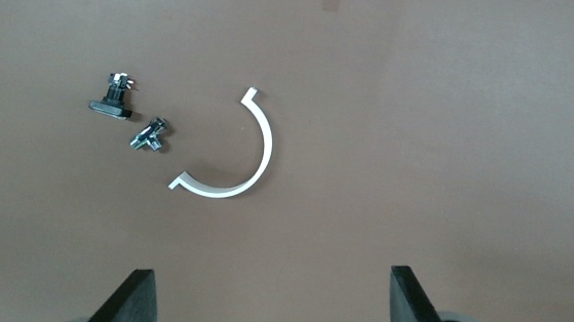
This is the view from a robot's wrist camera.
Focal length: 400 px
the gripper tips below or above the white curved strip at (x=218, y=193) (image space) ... below
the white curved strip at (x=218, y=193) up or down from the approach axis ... down
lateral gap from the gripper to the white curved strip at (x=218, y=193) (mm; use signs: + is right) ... -112
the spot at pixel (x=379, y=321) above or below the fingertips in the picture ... below
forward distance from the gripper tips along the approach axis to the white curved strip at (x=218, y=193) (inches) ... 16.5
